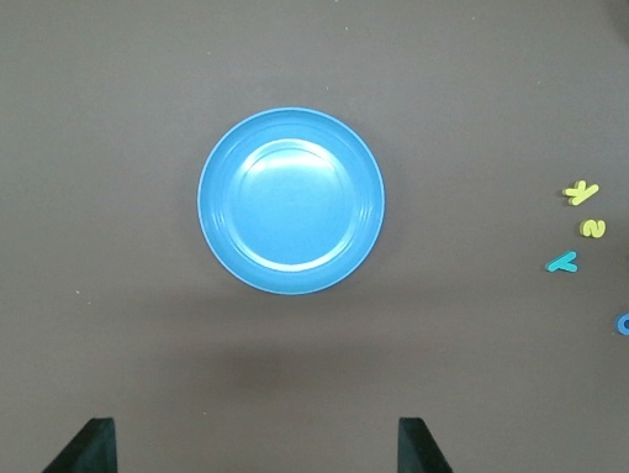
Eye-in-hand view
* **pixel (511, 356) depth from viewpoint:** 0.564 m
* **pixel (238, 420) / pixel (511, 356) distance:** 0.327 m
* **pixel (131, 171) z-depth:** 0.516 m
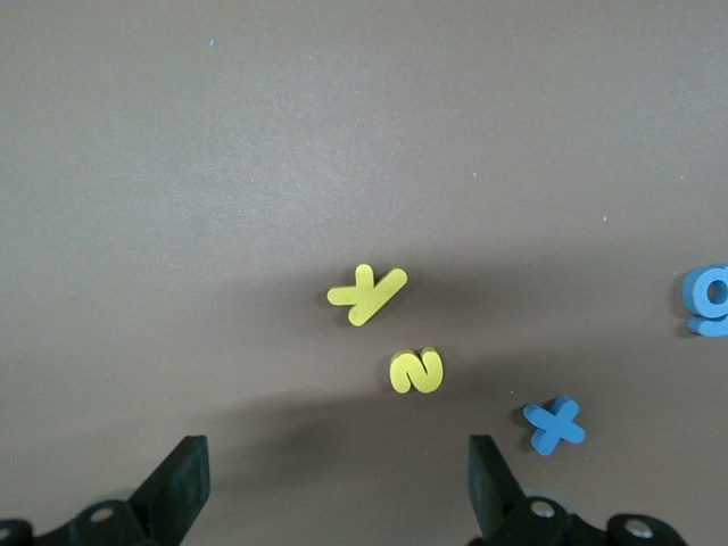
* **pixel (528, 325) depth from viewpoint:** 0.211 m
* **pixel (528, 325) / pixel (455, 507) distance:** 0.099 m
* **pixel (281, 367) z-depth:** 0.210 m
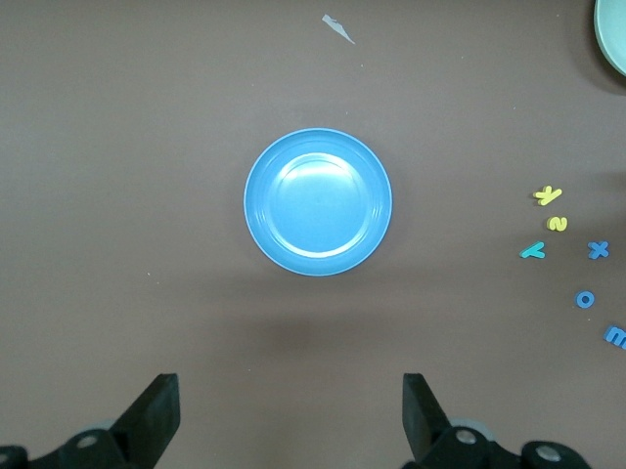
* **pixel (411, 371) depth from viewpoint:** 0.562 m
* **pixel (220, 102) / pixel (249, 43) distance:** 0.087 m
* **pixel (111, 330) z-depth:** 0.551 m
